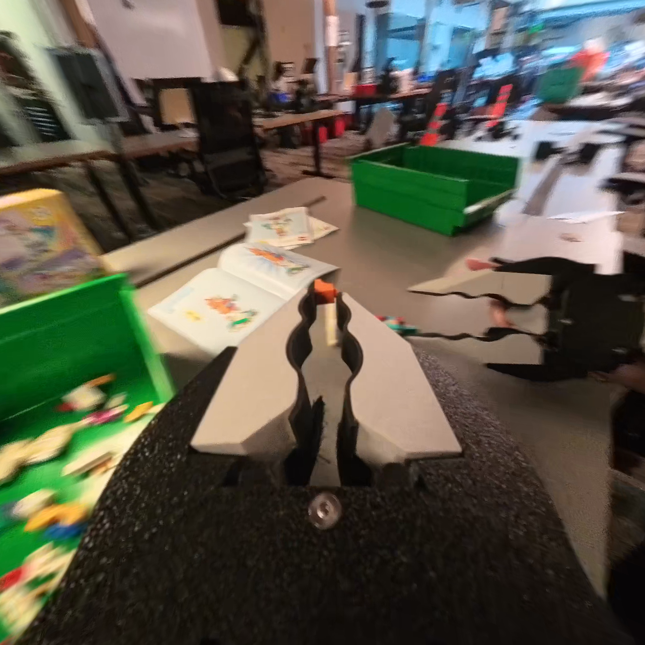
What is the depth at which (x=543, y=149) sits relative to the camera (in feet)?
3.865

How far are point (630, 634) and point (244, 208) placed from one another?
836mm

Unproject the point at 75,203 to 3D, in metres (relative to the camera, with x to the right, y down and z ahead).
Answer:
(-2.870, -1.381, 3.147)

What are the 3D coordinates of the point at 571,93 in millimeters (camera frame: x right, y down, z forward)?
(2507, -2310, 2727)

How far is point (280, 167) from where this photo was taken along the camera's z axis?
13.313ft

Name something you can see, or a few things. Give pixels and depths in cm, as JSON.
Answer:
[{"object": "colourful box", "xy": [38, 241], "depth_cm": 35.7}, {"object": "grey worktop", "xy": [401, 251], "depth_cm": 48.7}, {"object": "open booklet", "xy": [216, 307], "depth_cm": 38.0}, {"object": "green bin", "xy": [429, 188], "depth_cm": 49.4}]

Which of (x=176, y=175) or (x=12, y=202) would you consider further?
(x=176, y=175)

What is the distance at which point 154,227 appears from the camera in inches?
85.41

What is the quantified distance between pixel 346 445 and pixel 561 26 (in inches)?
277.55

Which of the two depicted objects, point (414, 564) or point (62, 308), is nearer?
point (414, 564)

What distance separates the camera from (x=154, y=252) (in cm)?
52.6

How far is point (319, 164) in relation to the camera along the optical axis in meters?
3.542

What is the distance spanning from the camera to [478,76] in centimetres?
454.3

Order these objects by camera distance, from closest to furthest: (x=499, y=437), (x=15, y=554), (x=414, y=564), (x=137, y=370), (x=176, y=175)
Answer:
1. (x=414, y=564)
2. (x=499, y=437)
3. (x=15, y=554)
4. (x=137, y=370)
5. (x=176, y=175)

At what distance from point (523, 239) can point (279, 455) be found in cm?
60.7

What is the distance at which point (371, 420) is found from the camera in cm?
7.0

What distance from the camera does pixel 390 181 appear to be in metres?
0.552

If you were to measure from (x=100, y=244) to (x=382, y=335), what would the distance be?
9.706ft
